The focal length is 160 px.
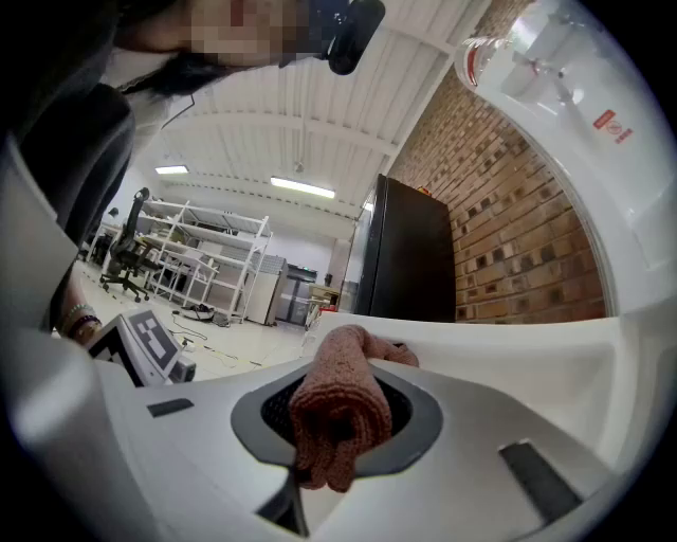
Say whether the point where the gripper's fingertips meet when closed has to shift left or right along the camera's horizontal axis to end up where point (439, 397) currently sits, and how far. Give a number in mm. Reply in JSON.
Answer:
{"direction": "right", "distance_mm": 48}

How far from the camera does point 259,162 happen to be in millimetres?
2754

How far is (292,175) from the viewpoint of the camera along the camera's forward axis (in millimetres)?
2973

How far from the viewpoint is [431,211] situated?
679 mm

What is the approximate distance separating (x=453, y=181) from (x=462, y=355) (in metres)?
1.039

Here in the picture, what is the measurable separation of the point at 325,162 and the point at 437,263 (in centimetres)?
291.9

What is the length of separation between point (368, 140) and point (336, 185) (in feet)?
3.833

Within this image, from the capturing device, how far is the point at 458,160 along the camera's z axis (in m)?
0.696

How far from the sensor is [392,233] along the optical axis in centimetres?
56.8

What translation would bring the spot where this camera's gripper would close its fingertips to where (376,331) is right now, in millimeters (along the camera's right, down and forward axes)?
(38, -1, 21)

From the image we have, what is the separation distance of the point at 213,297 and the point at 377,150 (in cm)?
422.1

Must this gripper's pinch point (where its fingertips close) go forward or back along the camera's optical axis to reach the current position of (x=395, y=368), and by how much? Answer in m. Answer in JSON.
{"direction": "back", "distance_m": 0.025}

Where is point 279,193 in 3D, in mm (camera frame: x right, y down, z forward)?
(-1384, -1808, 3415)

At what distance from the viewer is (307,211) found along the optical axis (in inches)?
154.35

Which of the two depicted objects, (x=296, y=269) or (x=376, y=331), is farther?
(x=296, y=269)

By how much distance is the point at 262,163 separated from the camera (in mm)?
2769

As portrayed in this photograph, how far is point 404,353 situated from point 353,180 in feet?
10.892

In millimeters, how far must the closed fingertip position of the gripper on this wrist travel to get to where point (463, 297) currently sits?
654

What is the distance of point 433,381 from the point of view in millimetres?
62

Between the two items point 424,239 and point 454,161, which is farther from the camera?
point 454,161

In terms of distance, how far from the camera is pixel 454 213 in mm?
696

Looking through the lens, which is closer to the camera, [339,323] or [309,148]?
[339,323]

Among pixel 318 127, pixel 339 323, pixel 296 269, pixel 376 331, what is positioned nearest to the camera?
pixel 376 331

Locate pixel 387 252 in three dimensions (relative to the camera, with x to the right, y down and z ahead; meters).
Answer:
(0.168, -0.061, 0.534)

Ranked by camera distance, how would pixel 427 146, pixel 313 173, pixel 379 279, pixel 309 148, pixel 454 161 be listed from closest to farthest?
pixel 379 279 < pixel 454 161 < pixel 427 146 < pixel 309 148 < pixel 313 173

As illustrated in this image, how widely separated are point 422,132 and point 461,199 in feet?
4.239

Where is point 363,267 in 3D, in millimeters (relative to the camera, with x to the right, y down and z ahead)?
(78, -9, 502)
